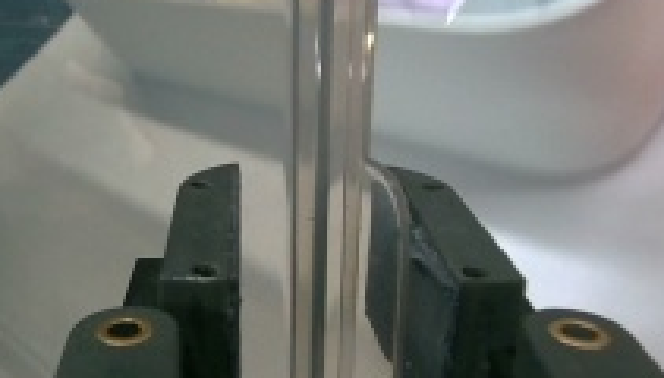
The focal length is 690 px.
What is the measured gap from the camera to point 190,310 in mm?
73

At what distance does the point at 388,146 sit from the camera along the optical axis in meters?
0.277

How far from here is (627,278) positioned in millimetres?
213

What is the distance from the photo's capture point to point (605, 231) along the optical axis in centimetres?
22.4

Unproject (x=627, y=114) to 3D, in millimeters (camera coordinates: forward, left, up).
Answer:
(219, -89, 23)

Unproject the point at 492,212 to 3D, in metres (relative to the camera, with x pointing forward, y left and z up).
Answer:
(0.243, -0.054, -0.008)

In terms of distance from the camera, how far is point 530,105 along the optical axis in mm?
206

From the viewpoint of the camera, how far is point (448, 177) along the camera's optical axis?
0.853ft

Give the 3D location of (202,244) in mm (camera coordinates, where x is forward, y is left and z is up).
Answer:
(81, 16, -7)

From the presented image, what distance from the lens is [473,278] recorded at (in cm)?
7.7

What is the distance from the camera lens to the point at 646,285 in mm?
209

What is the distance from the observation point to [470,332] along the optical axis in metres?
0.077
